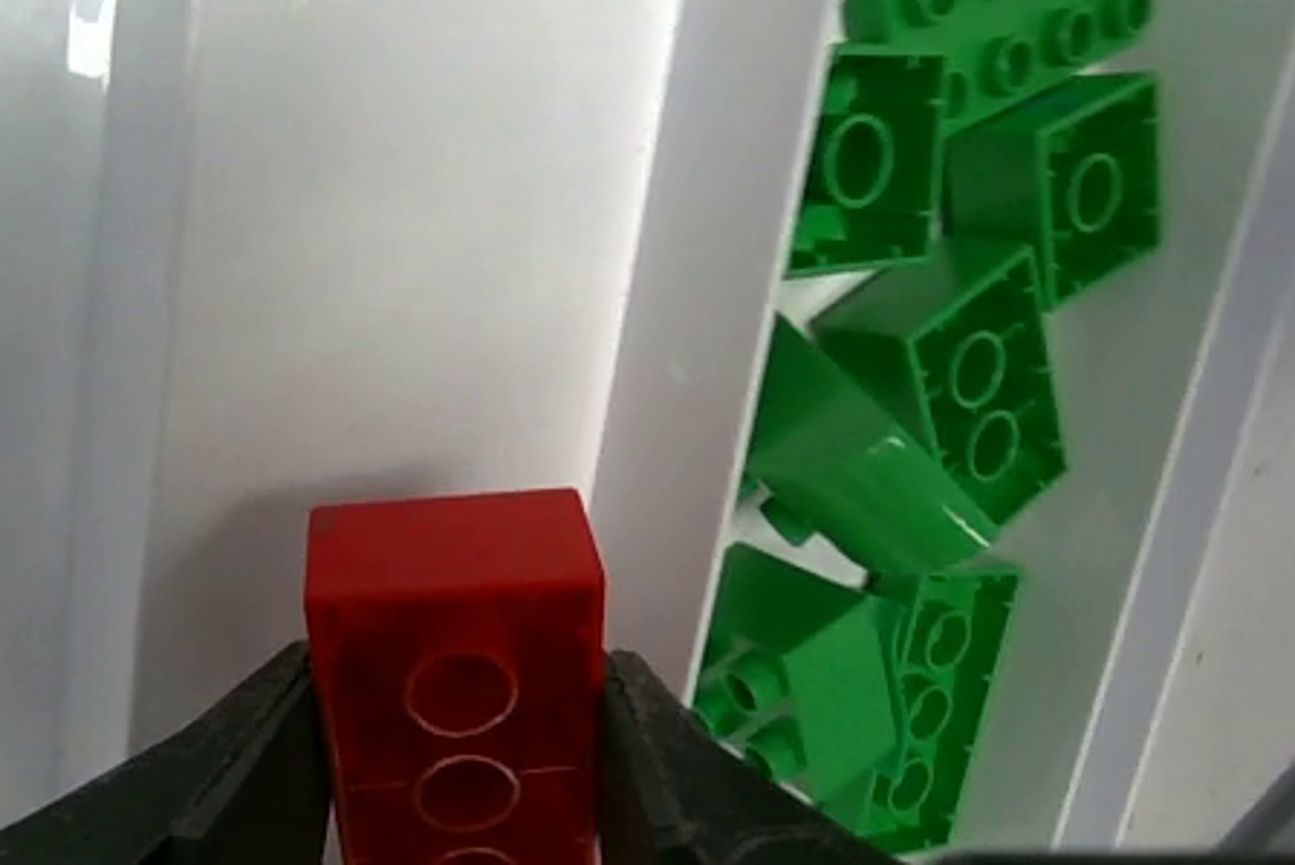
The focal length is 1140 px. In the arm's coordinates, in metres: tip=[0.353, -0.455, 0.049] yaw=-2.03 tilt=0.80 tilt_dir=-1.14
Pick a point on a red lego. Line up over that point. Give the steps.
Red lego: pixel (452, 606)
Where the gripper would land: (463, 673)
Error right in the picture ≈ -0.015 m
Error up in the picture ≈ 0.018 m
Picture right, in the arm's axes = (cos(yaw), sin(yaw)) = (cos(-2.03), sin(-2.03)) = (-0.443, -0.896)
Picture up, in the arm's axes = (-sin(yaw), cos(yaw)) = (0.896, -0.443)
Move = error right × picture right + error up × picture up = -0.015 × (-0.443, -0.896) + 0.018 × (0.896, -0.443) = (0.023, 0.005) m
Goal = tip + move = (0.353, -0.455) + (0.023, 0.005) = (0.376, -0.450) m
Length of the move = √(0.023² + 0.005²) = 0.024 m
Lined up before moving (within 0.02 m)? 0.024 ≥ 0.02, so no
